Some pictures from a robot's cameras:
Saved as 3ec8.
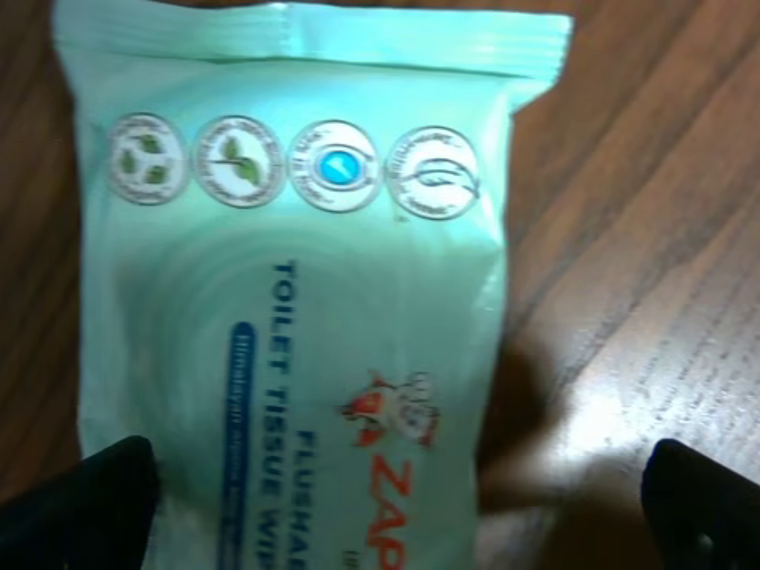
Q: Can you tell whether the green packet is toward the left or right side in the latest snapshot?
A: Left
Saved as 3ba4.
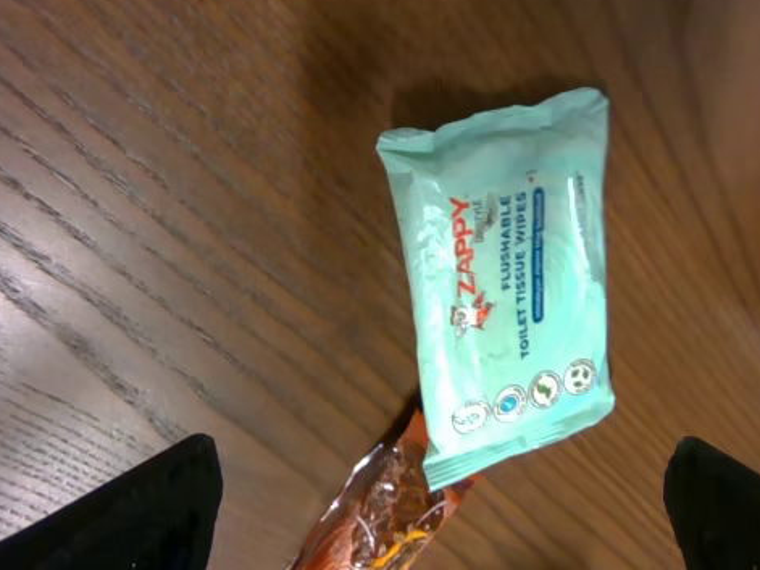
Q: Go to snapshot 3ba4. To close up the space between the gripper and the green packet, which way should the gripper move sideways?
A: Right
